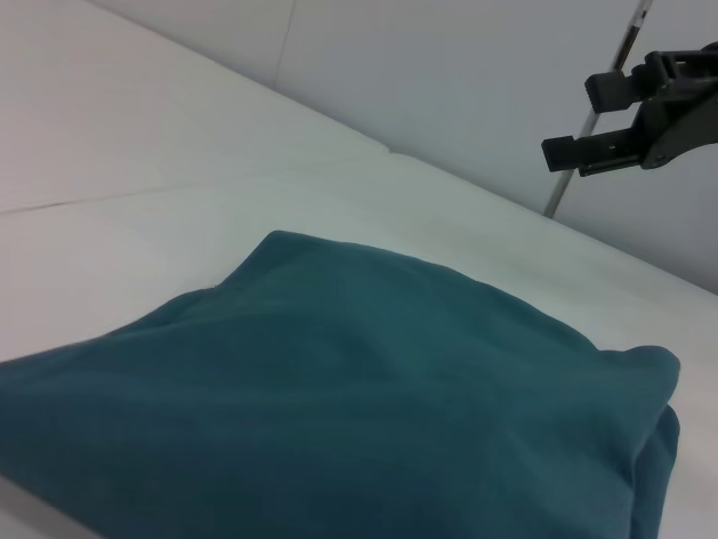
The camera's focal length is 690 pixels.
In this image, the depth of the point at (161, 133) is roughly 23.4 inches.
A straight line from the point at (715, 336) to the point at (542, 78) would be 12.4 inches long.
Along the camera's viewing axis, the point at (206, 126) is 25.8 inches out.
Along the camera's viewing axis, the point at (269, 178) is 22.8 inches out.
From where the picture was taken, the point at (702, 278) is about 27.6 inches away.
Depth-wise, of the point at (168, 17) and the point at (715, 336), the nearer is the point at (715, 336).
